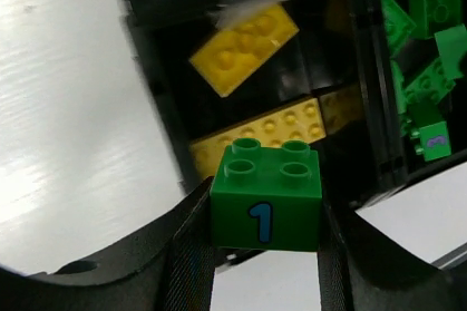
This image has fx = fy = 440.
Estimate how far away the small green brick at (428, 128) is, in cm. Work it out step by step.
Actual size ~ 4.4 cm
Opposite edges: (423, 101), (434, 159)
Apparent size = sqrt((434 - 423)**2 + (159 - 101)**2) = 59 px
Depth = focal length * actual size / apparent size = 440 * 4.4 / 59 = 32.8 cm
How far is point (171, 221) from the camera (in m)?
0.105
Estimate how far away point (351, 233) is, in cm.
9.6
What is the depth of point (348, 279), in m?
0.070
